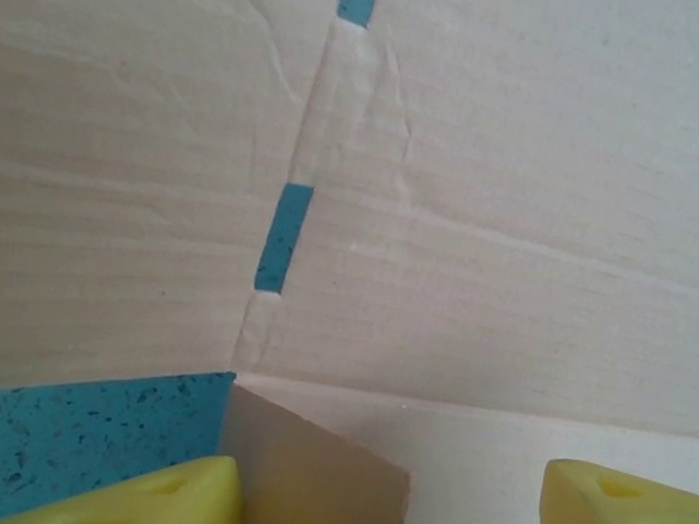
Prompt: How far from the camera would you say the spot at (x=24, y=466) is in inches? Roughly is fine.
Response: 6 inches

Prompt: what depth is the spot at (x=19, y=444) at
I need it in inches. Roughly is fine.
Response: 6 inches

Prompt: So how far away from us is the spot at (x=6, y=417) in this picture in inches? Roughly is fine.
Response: 6 inches

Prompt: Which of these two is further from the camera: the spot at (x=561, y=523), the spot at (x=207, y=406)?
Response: The spot at (x=207, y=406)

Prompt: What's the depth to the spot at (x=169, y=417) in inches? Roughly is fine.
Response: 7 inches

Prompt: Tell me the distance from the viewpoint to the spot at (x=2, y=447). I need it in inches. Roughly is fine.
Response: 6 inches

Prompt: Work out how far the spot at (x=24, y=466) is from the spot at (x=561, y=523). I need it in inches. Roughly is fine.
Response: 6 inches

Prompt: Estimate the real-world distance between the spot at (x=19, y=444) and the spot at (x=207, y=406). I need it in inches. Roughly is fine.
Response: 2 inches

